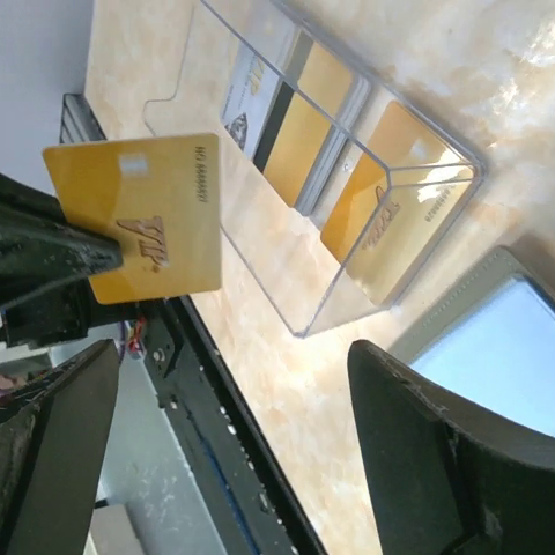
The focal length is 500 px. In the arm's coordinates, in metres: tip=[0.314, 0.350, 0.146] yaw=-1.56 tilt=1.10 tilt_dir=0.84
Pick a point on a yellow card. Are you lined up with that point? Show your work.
Yellow card: at (135, 185)
Spot straight below the gripper: (460, 295)
Gap right in the picture ≈ -0.041 m
Gap up in the picture ≈ 0.046 m
Picture right, in the arm's axes = (cos(yaw), sin(yaw)) = (cos(-1.56), sin(-1.56)) = (0.011, -1.000)
Picture up, in the arm's axes = (-sin(yaw), cos(yaw)) = (1.000, 0.011)
Move = gap right × picture right + gap up × picture up = -0.041 × (0.011, -1.000) + 0.046 × (1.000, 0.011) = (0.046, 0.042) m
Target = tip + move = (0.314, 0.350) + (0.046, 0.042) = (0.360, 0.392) m
Distance to move = √(0.046² + 0.042²) = 0.062 m
Lined up (within 0.02 m)? 0.062 ≥ 0.02, so no
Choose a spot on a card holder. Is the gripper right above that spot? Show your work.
Card holder: at (349, 178)
Spot straight below the gripper: (460, 295)
Gap right in the picture ≈ -0.073 m
Gap up in the picture ≈ 0.047 m
Picture right, in the arm's axes = (cos(yaw), sin(yaw)) = (cos(-1.56), sin(-1.56)) = (0.011, -1.000)
Picture up, in the arm's axes = (-sin(yaw), cos(yaw)) = (1.000, 0.011)
Move = gap right × picture right + gap up × picture up = -0.073 × (0.011, -1.000) + 0.047 × (1.000, 0.011) = (0.046, 0.074) m
Target = tip + move = (0.314, 0.350) + (0.046, 0.074) = (0.360, 0.424) m
Distance to move = √(0.046² + 0.074²) = 0.087 m
Lined up (within 0.02 m)? 0.087 ≥ 0.02, so no
